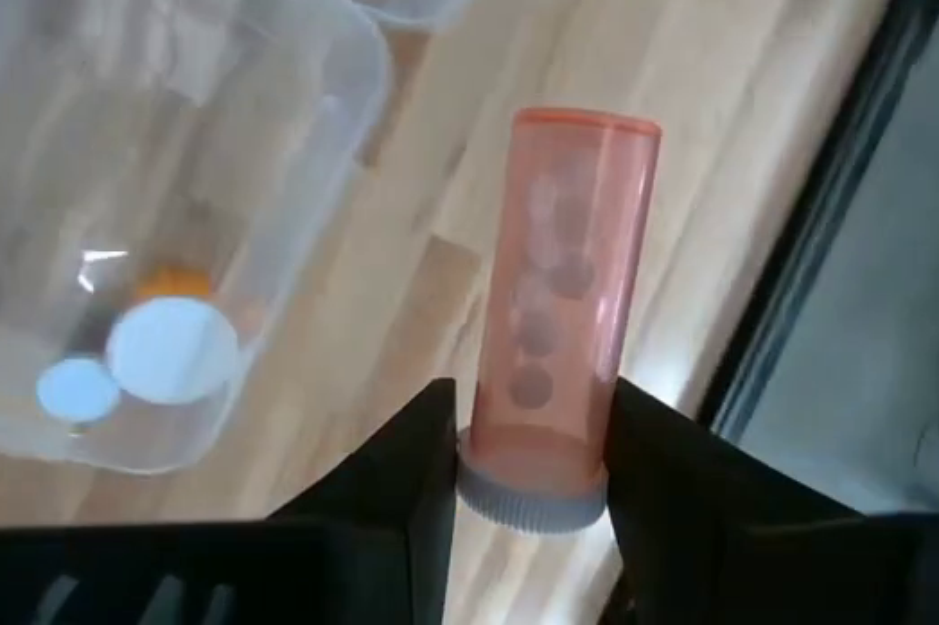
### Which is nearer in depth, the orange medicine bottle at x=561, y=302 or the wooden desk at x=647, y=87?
The orange medicine bottle

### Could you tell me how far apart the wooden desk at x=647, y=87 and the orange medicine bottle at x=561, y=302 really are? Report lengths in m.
0.329 meters

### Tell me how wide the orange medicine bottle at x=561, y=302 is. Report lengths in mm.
21 millimeters

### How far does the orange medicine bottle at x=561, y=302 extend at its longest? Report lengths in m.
0.063 meters

